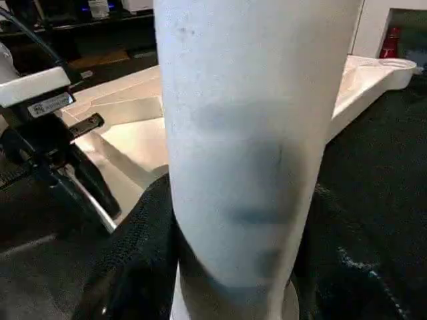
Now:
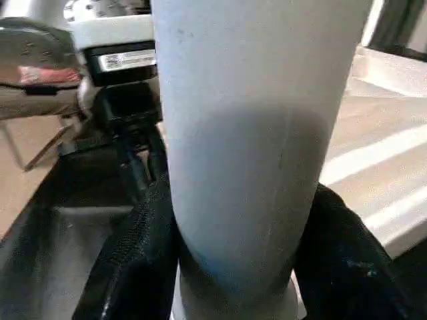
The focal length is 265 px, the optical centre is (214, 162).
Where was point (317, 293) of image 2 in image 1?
on the gripper
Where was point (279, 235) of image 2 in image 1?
on the gripper
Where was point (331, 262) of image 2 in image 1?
on the gripper
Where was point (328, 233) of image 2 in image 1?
on the gripper
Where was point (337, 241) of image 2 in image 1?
on the gripper
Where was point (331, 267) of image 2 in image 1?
on the gripper
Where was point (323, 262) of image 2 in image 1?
on the gripper
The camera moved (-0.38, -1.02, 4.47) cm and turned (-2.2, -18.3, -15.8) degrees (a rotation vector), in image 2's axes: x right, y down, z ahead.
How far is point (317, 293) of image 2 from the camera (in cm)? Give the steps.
Same point in image 1: it moves with the camera, so can't triangulate
Depth by eye ≈ 6.5 cm
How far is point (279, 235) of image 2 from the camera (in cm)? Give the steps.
Same point in image 1: it moves with the camera, so can't triangulate
Depth by eye ≈ 6.6 cm
